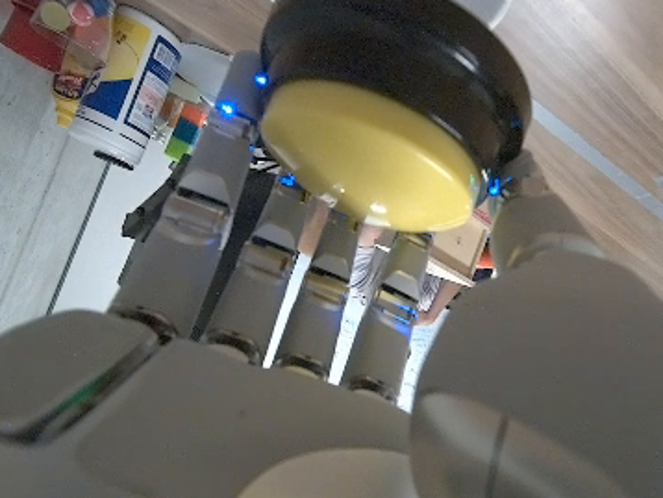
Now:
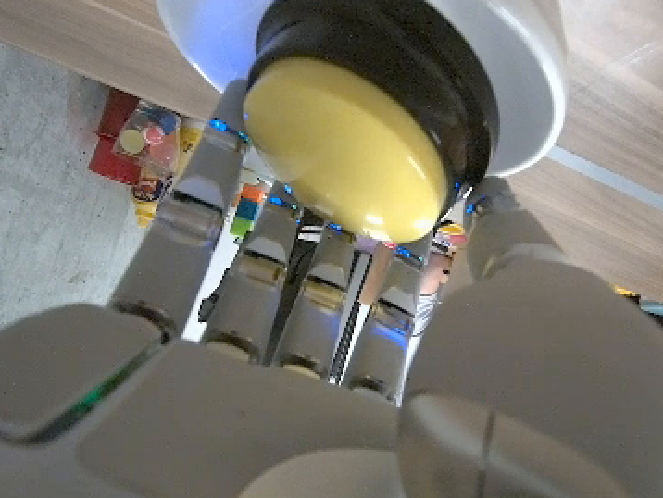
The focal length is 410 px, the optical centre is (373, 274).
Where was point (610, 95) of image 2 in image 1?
[540, 5]
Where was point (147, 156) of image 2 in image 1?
[71, 36]
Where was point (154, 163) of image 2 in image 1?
[80, 46]
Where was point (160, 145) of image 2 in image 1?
[88, 27]
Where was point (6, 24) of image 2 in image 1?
out of view
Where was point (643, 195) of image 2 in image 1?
[562, 133]
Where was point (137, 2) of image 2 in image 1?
out of view
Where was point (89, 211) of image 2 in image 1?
out of view
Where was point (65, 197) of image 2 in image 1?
out of view
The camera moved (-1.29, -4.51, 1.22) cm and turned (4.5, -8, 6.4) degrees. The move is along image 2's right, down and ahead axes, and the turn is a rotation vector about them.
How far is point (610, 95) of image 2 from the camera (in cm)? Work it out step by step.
Same point in image 1: (540, 5)
Lens distortion: small, but non-square pixels can throw off triangulation
Estimated depth: about 20.9 cm
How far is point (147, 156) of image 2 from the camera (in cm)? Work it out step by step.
Same point in image 1: (71, 36)
Lens distortion: small, but non-square pixels can throw off triangulation
Estimated depth: about 65.6 cm
